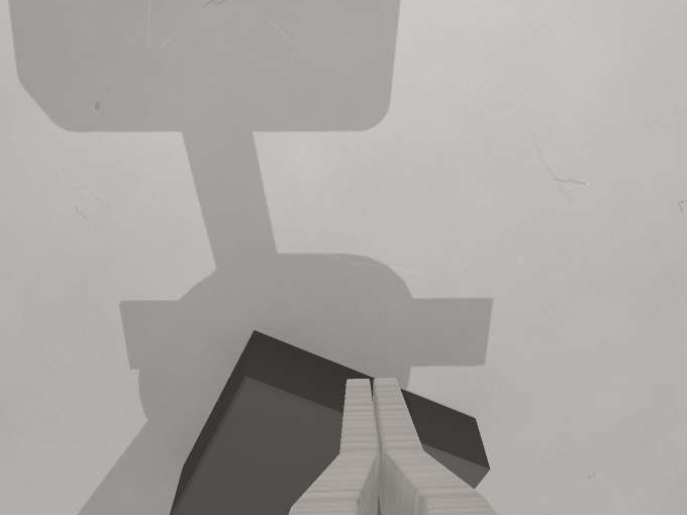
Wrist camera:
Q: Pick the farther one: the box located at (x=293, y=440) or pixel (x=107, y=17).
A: box located at (x=293, y=440)
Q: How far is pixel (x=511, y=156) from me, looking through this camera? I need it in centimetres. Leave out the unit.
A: 16.0
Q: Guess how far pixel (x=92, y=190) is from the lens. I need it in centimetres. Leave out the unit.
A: 16.3
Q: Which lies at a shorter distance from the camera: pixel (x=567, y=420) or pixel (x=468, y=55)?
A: pixel (x=468, y=55)
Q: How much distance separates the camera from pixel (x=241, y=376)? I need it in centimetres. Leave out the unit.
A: 16.8
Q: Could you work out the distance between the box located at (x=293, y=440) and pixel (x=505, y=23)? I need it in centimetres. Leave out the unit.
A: 11.4
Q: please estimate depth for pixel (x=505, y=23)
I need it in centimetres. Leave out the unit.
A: 14.6
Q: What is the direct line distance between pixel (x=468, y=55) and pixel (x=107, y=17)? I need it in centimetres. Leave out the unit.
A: 8.1
